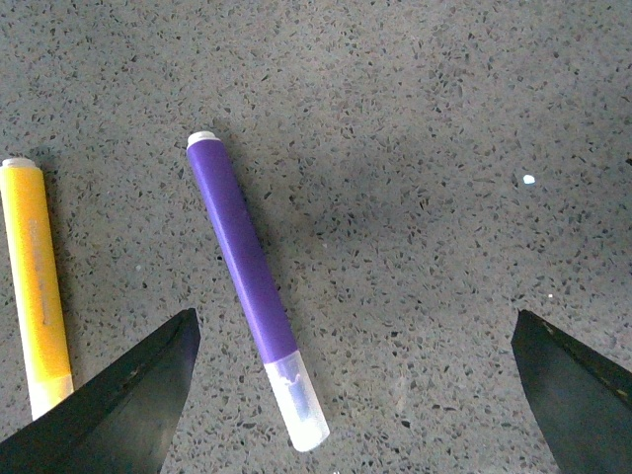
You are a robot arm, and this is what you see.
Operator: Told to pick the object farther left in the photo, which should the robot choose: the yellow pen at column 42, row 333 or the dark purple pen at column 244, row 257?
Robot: The yellow pen.
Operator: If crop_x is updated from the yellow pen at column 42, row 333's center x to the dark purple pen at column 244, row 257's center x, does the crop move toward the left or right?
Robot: Right.
